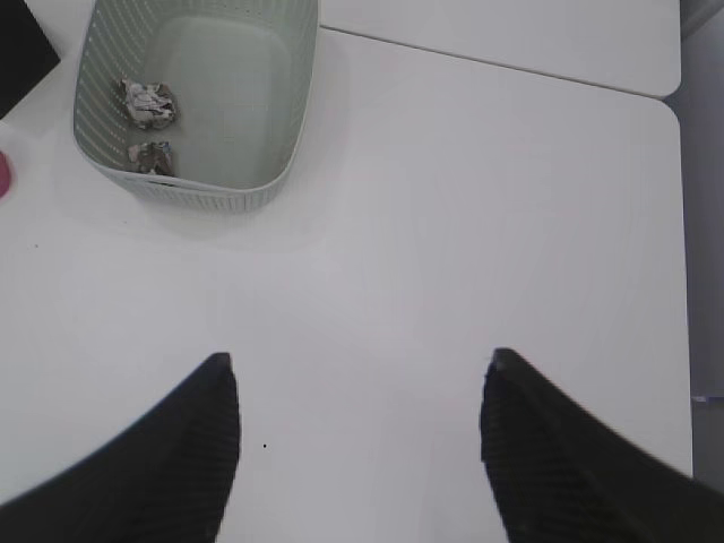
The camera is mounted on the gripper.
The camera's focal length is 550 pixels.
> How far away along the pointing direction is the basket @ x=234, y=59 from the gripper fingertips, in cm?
Roughly 42.7 cm.
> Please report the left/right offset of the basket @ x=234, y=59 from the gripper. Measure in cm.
Left by 10.2 cm.
